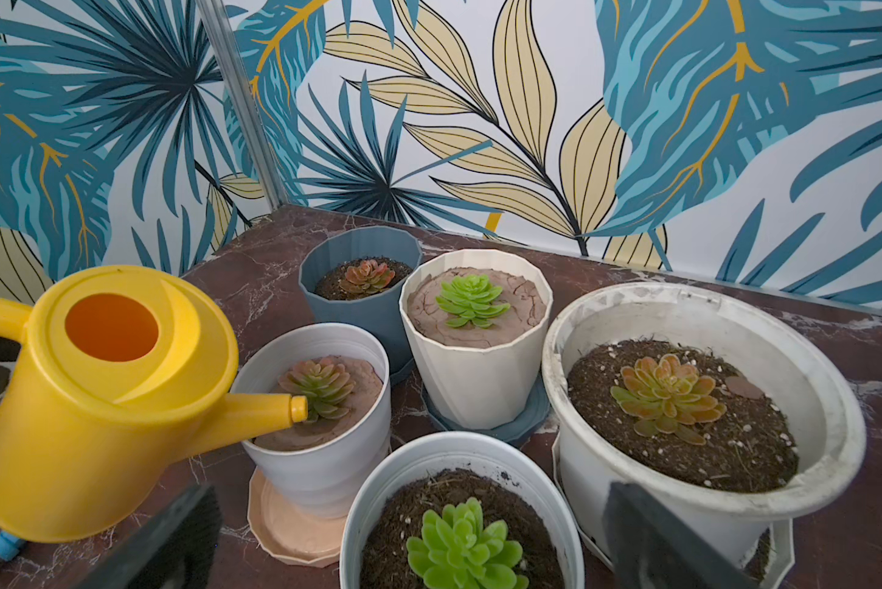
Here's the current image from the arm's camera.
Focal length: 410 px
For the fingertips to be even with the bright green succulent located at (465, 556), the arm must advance 6.7 centimeters.
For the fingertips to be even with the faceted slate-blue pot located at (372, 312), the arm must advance 27.7 centimeters.
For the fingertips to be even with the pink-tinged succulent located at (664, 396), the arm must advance 14.9 centimeters.
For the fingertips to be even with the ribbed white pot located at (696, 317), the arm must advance 20.5 centimeters.
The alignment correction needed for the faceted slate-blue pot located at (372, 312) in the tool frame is 3.9 centimeters left and 12.5 centimeters down.
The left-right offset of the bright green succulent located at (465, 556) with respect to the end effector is 2.8 centimeters right.
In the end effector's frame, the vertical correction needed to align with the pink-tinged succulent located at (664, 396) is 10.5 centimeters down.
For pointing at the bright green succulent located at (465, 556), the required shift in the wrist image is down.
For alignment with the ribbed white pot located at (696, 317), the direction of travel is right.
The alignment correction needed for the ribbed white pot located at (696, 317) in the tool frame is 21.8 centimeters right and 8.3 centimeters down.
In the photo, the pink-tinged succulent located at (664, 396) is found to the right of the gripper.
